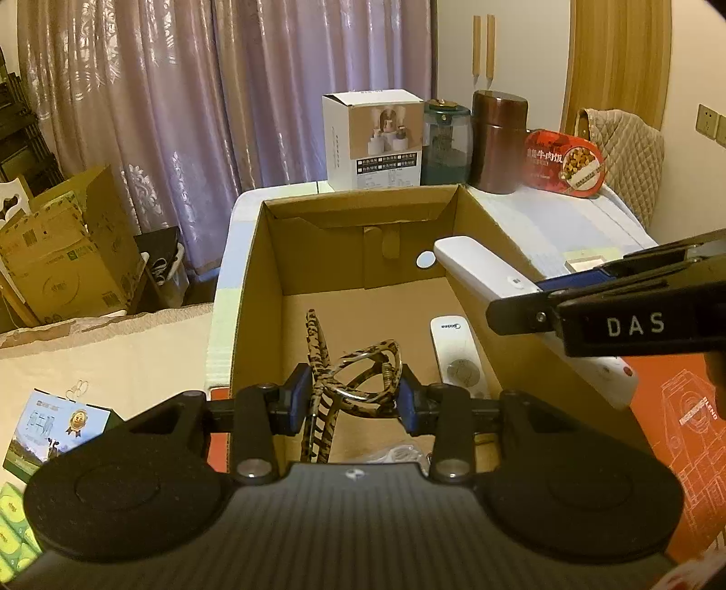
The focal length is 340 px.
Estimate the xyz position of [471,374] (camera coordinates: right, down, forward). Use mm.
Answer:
(109, 80, 294)

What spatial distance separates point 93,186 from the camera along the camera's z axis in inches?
27.43

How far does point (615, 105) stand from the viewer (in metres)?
0.60

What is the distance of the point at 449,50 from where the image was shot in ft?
3.38

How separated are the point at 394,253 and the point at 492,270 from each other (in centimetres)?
20.1

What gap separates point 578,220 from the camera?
530mm

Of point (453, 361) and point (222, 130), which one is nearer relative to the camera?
point (453, 361)

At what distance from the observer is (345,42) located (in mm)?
1095

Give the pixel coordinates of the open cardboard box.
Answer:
(254, 291)

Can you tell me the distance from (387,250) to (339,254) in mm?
53

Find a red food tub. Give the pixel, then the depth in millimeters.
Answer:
[565,164], 576 millimeters

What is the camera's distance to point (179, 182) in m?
1.34

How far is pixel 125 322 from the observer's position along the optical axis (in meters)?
0.76

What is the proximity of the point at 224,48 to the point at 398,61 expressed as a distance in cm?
71.8

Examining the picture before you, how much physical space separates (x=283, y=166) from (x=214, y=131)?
0.35 metres

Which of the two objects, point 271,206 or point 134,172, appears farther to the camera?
point 134,172

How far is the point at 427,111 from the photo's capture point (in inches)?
19.95

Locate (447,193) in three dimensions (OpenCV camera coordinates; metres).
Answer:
(0.098, -0.101, 0.339)

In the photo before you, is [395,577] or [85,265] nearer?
[395,577]
